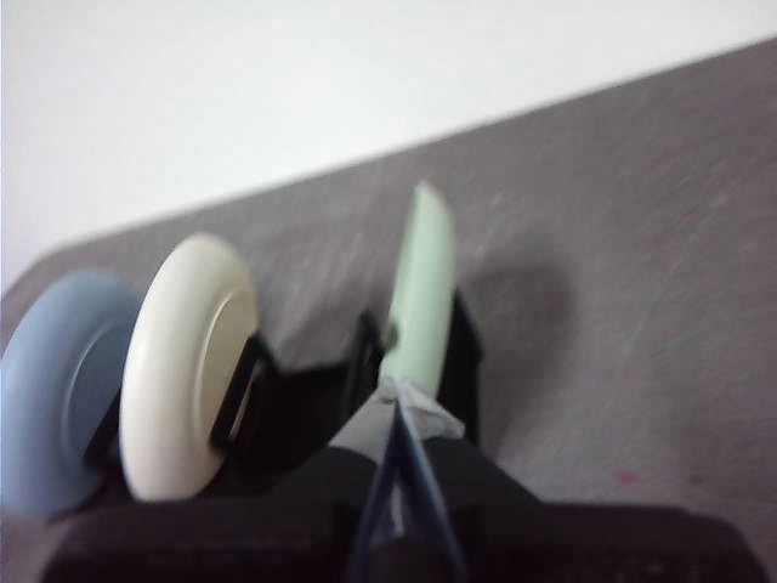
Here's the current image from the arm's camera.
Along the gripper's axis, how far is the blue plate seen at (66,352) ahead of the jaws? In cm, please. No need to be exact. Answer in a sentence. The fingertips would draw even with the blue plate seen at (66,352) after a forward move of 24 cm.
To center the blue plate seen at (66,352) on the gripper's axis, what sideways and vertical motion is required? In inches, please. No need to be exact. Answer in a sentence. In the end effector's frame, pointing the fingers straight at the blue plate seen at (66,352) calls for a shift of 10 in to the left and 5 in down.
